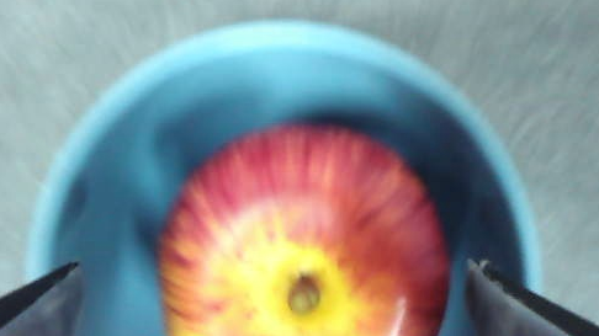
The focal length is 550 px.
To center the apple @ (303, 273) on the gripper's axis, what sideways and vertical motion is required in centimetres? -> 0.5 centimeters right, 0.6 centimeters up
how far left right up down to get on the blue bowl @ (112, 136)
Use centimetres. -> 4.3 centimeters left, 2.9 centimeters up
Advance the TCP 4 centimeters along its approach direction: would it remain short of the blue bowl @ (112, 136)? -> no
